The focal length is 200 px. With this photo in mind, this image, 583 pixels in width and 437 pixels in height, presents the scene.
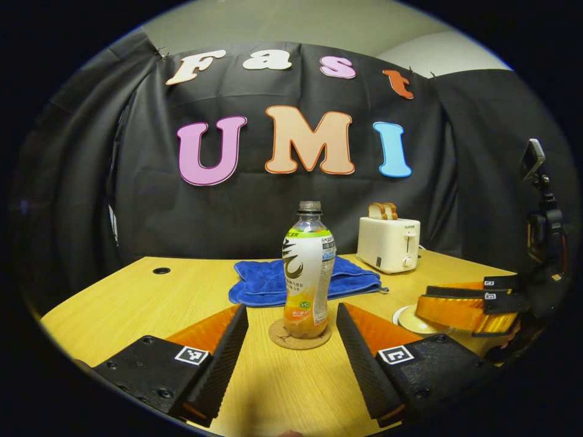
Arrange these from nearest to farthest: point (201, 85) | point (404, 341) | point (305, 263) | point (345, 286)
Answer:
point (404, 341), point (305, 263), point (345, 286), point (201, 85)

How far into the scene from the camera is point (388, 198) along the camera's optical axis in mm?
636

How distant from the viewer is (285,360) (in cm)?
14.7

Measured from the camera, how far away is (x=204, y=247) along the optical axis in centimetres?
55.0

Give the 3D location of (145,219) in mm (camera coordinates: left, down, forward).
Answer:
(458, 1, 486)

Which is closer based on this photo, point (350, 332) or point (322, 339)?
point (350, 332)

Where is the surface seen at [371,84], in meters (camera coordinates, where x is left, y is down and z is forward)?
(-0.351, -0.669, 0.604)

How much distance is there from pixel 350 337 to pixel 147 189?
648mm

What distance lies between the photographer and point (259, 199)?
0.573 meters

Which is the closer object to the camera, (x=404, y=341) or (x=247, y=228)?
(x=404, y=341)

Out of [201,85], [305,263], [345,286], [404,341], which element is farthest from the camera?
[201,85]

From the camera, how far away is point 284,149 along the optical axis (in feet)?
1.876

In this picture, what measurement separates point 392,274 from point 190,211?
581mm

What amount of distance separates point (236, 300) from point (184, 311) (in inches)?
3.43

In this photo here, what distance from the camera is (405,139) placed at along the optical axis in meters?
0.631

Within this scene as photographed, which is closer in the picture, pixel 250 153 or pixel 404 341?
pixel 404 341

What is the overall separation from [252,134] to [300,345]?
1.993 ft

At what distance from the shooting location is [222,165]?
537 mm

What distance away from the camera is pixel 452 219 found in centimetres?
66.5

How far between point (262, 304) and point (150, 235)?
47.6cm

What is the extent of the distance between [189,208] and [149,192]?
15.6 cm

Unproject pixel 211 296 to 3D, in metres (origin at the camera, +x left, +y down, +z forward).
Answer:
(0.138, 0.153, 0.292)

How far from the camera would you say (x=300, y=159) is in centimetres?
58.8
